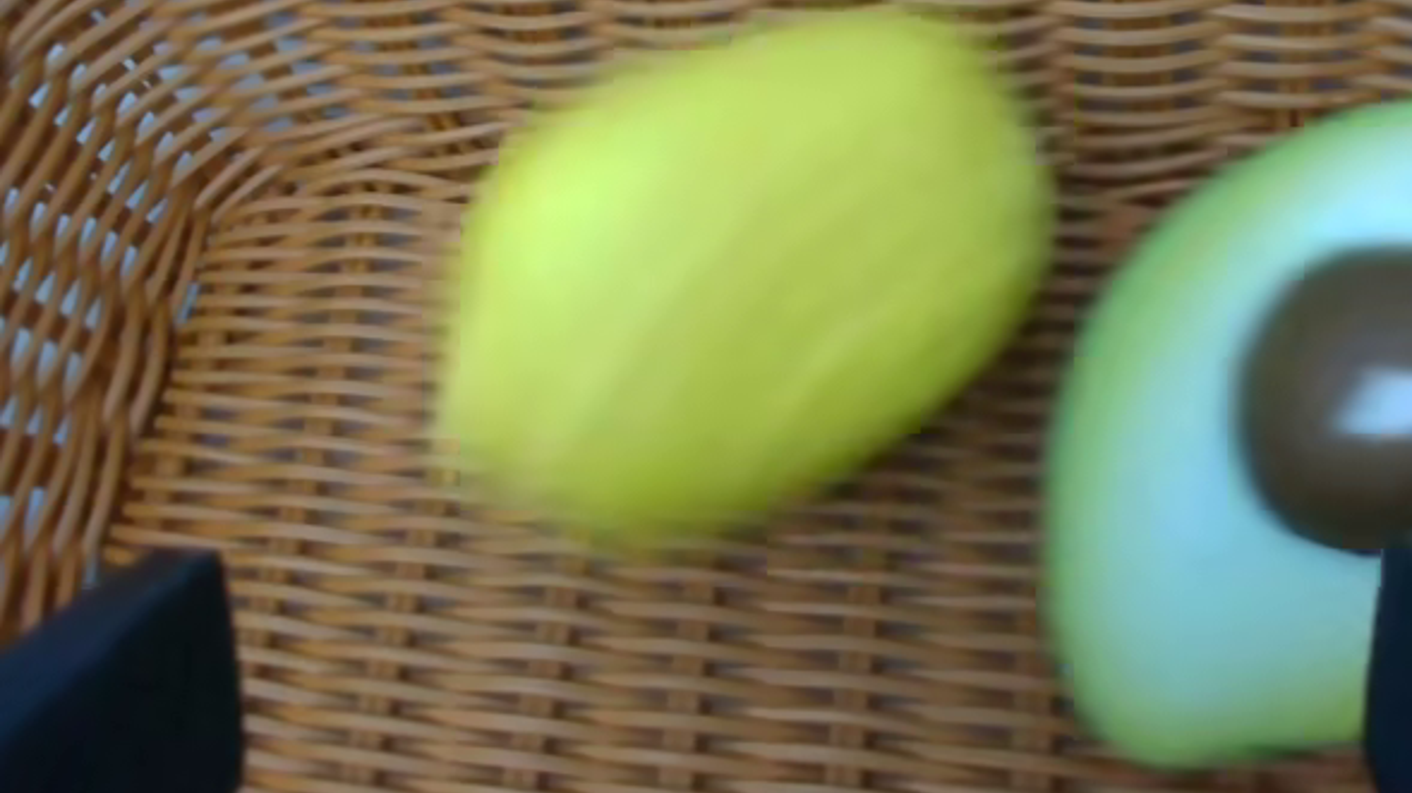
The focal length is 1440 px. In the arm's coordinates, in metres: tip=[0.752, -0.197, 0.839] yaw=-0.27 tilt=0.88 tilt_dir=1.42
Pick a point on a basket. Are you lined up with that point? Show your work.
Basket: pixel (274, 37)
Spot straight below the gripper: (896, 774)
Offset right in the image ≈ -0.100 m
Offset up in the image ≈ 0.120 m
Image right, in the arm's axes = (cos(yaw), sin(yaw)) = (cos(-0.27), sin(-0.27)) = (0.964, -0.267)
Image up, in the arm's axes = (-sin(yaw), cos(yaw)) = (0.267, 0.964)
Move = offset right * image right + offset up * image up = -0.100 * (0.964, -0.267) + 0.120 * (0.267, 0.964) = (-0.064, 0.142) m
New position = tip + move = (0.752, -0.197) + (-0.064, 0.142) = (0.688, -0.055) m
Distance to move = sqrt((-0.064)^2 + 0.142^2) = 0.156 m
Lined up (within 0.02 m)? 0.156 >= 0.02, so no
